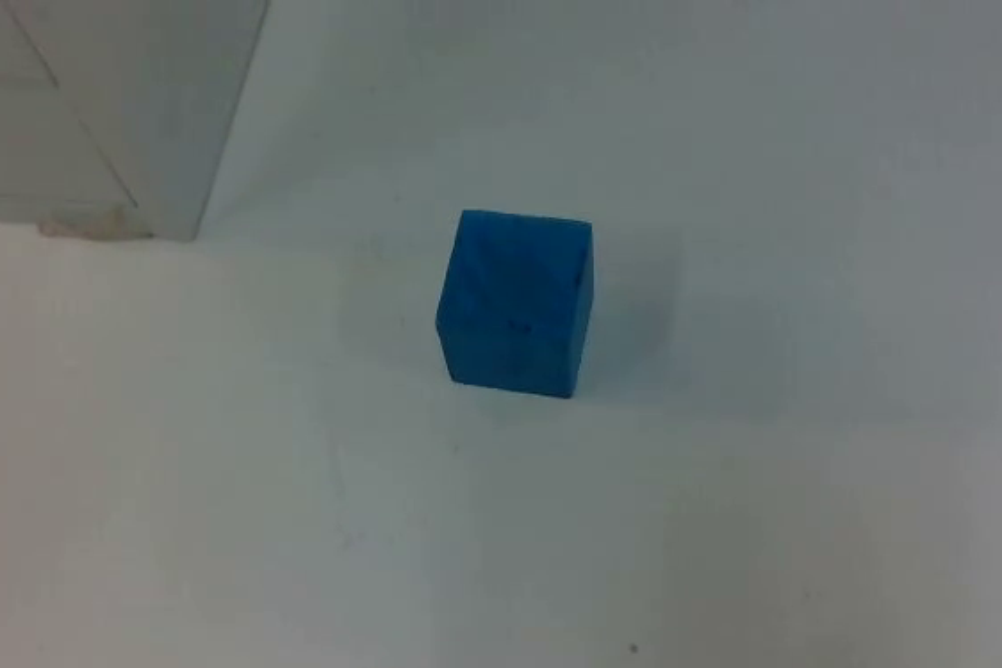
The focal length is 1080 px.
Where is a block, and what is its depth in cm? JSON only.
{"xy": [516, 298], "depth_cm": 38.4}
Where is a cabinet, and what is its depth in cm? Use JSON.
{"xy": [91, 105], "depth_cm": 39.6}
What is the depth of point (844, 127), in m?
0.462
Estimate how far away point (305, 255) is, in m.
0.466
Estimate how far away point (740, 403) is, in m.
0.418
